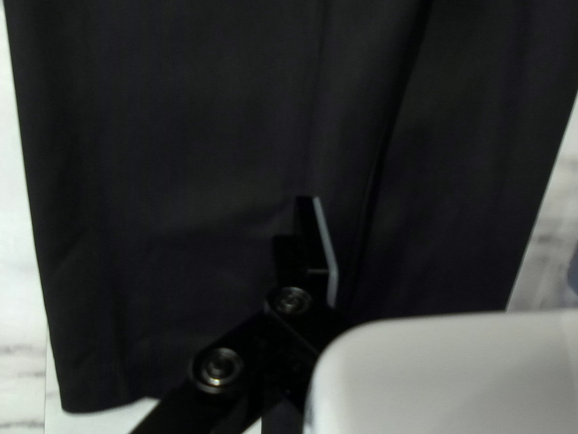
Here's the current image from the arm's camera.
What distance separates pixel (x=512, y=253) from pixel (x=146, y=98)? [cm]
18.4 cm
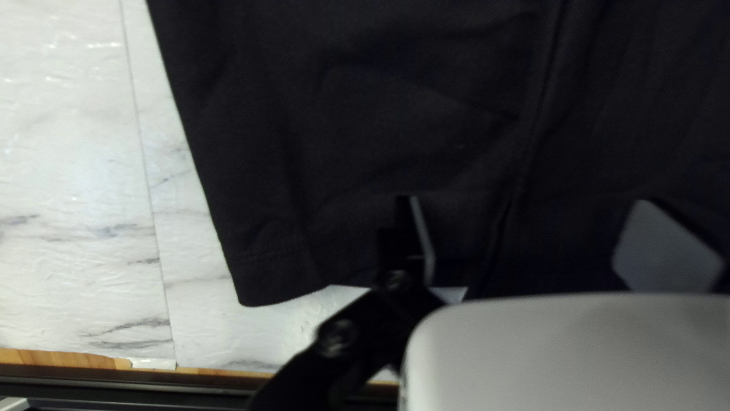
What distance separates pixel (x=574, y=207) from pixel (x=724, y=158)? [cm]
5.4 cm
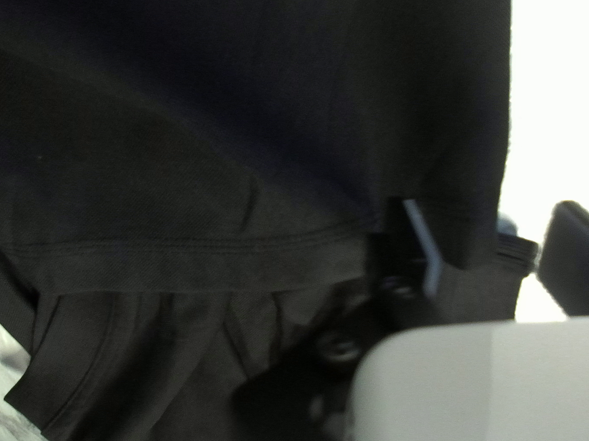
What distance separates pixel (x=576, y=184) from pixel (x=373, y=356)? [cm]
15.3 cm
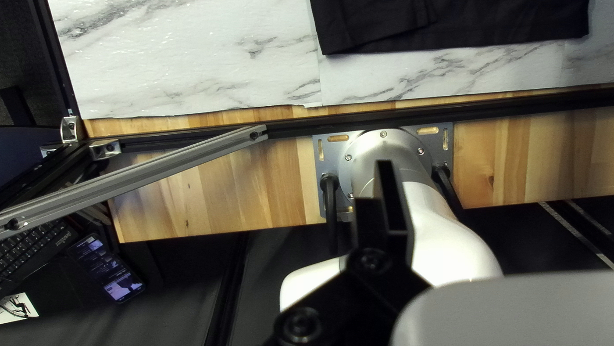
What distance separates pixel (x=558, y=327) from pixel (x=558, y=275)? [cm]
1.2 cm
